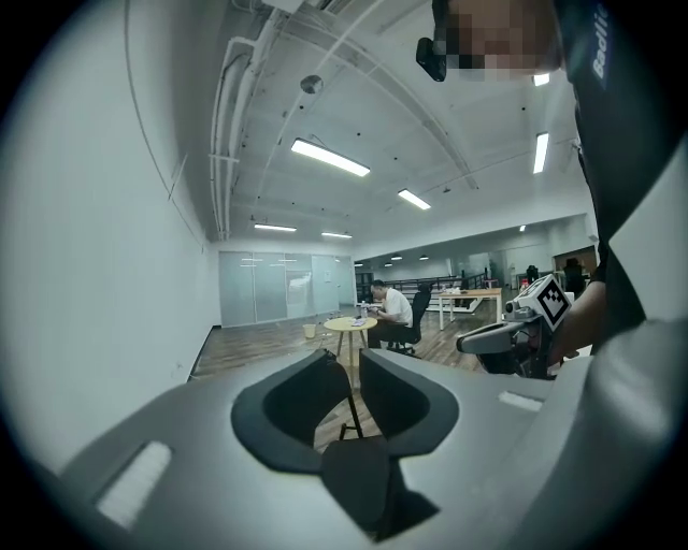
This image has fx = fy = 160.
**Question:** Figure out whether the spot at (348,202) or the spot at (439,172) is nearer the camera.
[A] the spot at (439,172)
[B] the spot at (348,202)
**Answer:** [A] the spot at (439,172)

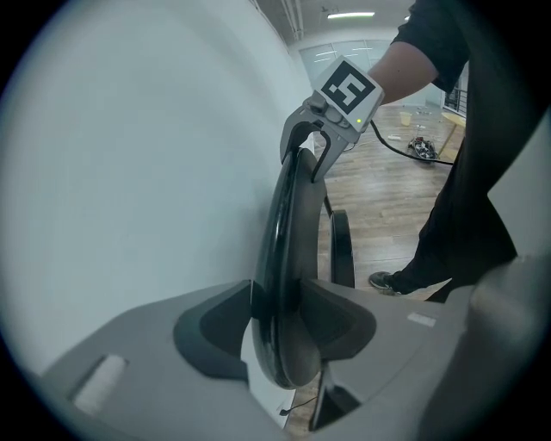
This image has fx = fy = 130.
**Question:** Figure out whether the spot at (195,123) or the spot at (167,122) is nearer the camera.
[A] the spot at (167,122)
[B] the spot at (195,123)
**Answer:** [A] the spot at (167,122)

